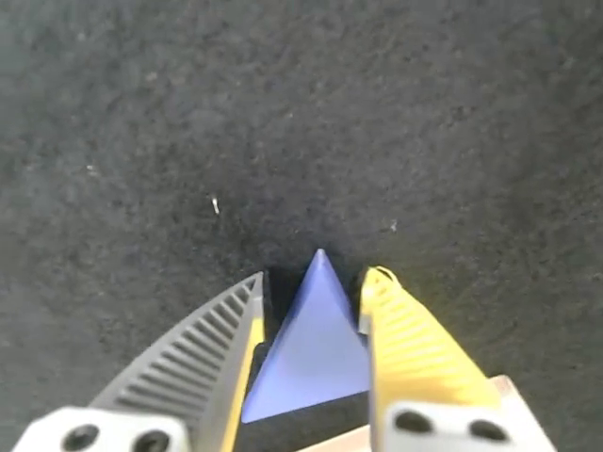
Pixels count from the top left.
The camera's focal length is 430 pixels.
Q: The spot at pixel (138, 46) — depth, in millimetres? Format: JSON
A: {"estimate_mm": 82}
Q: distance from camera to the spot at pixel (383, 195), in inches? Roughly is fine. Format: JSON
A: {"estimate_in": 4}
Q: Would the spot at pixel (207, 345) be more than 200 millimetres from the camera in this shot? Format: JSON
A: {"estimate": false}
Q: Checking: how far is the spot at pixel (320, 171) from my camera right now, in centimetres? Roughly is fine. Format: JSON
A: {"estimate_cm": 9}
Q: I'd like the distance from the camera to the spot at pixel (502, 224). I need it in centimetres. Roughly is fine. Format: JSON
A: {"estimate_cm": 10}
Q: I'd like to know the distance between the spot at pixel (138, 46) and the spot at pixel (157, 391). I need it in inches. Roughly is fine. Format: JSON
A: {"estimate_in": 3}
